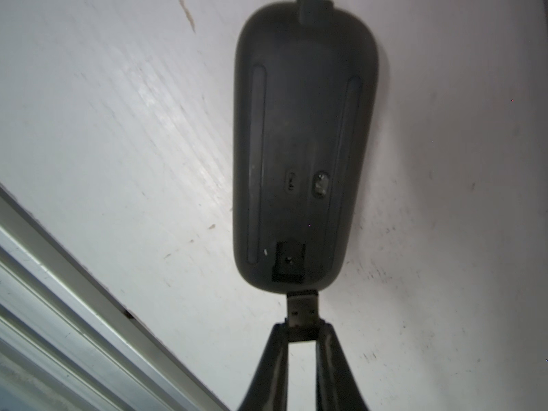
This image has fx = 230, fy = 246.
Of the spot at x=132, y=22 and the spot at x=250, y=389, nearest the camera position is the spot at x=250, y=389.
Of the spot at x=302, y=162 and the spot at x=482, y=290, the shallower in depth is the spot at x=302, y=162.
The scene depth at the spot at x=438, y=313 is 139 millimeters.
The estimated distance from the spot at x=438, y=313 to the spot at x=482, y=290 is 29 millimeters.
